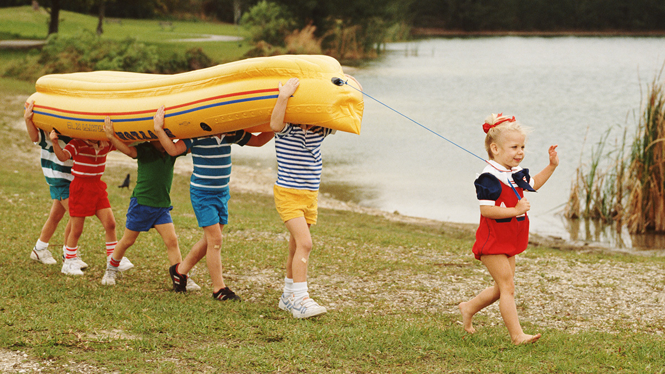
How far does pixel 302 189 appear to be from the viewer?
515 cm

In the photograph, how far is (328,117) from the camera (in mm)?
5211

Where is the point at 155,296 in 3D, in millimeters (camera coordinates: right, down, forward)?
(-1604, 997, 5652)

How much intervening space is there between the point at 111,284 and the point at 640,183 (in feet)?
30.9

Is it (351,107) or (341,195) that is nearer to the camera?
(351,107)

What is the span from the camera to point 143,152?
568 cm

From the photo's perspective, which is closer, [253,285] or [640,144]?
[253,285]

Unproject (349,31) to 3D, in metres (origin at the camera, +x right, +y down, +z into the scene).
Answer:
(1.37, -12.63, 50.44)

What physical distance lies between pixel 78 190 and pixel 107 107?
88 centimetres

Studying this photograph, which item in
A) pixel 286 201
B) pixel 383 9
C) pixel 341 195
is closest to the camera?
pixel 286 201

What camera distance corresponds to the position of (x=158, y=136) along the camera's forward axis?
5488 millimetres

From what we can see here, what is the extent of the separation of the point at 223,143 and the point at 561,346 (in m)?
3.20

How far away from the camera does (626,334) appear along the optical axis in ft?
17.0

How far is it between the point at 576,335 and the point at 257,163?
1376 cm

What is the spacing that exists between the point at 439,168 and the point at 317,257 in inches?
448

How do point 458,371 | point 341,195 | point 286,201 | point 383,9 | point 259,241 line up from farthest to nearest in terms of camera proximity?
point 383,9 → point 341,195 → point 259,241 → point 286,201 → point 458,371

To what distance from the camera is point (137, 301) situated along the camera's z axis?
5.46 meters

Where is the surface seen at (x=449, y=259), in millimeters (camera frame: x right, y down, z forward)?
(1480, 914, 7891)

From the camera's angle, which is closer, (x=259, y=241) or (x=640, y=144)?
(x=259, y=241)

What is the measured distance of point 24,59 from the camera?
3194 centimetres

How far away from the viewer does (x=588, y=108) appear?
26.7 meters

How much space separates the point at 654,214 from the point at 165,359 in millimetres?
10236

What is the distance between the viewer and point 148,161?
5668 mm
